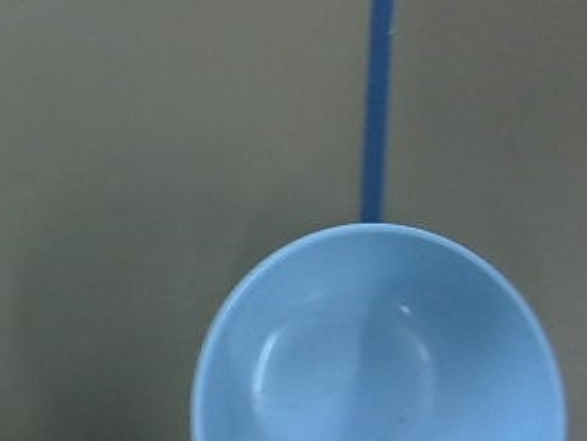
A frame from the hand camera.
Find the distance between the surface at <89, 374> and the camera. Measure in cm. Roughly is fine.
The surface at <89, 374> sits about 37 cm away.
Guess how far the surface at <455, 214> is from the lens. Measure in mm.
Roughly 407 mm from the viewpoint.
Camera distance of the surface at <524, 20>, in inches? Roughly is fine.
16 in.
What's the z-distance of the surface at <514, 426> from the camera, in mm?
That's 374 mm.
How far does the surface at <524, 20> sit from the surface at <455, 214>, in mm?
Best guess: 91 mm.
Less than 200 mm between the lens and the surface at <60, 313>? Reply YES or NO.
NO
